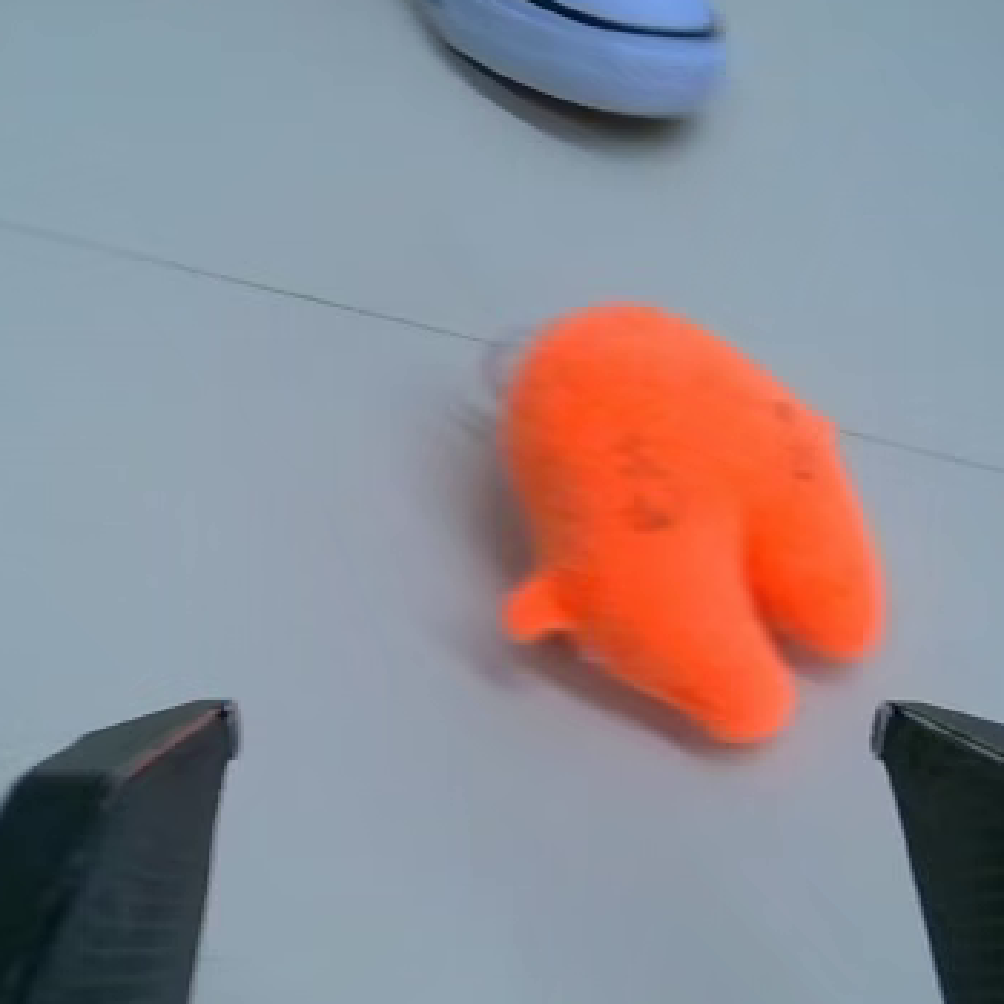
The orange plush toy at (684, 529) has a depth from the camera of 23 cm.
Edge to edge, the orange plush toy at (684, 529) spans 10 cm.
